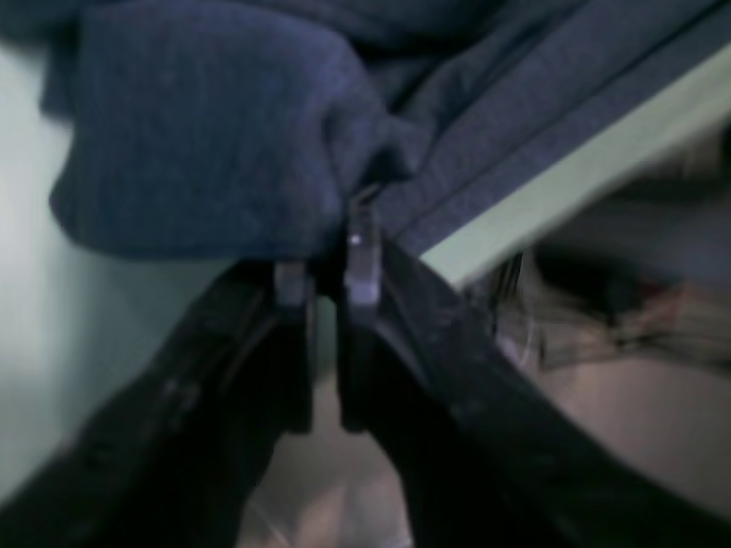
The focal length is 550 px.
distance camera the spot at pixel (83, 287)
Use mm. 156 mm
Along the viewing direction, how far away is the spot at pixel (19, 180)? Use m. 0.147 m
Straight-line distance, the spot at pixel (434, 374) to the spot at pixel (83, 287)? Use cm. 12.4 cm
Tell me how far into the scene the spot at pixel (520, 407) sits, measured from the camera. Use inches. 2.7 in
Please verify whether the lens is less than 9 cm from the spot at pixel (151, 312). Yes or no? no
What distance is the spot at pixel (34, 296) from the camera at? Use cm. 15.3 cm
